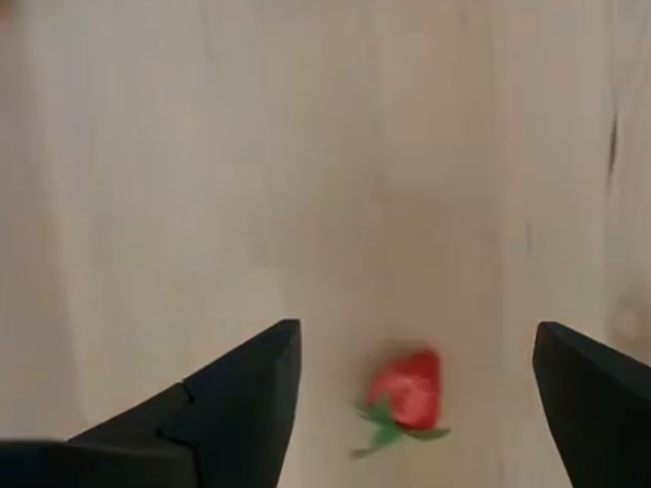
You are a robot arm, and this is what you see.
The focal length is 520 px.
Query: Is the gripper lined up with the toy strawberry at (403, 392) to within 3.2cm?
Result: no
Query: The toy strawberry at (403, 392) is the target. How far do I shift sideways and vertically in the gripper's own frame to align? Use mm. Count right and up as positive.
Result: (1, -61)
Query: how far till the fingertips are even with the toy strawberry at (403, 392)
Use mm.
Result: 70
